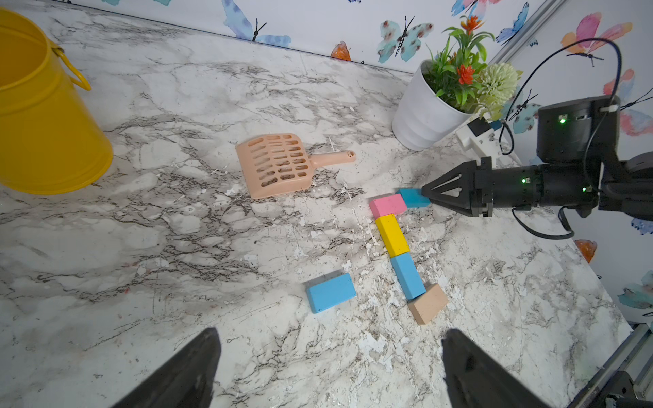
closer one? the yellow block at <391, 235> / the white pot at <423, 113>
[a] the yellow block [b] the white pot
a
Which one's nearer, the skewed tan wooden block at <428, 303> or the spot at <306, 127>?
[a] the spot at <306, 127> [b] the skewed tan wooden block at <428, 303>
b
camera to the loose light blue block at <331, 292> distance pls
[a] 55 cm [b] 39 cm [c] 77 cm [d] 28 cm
d
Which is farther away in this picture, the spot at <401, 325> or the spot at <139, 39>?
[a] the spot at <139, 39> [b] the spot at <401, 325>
a
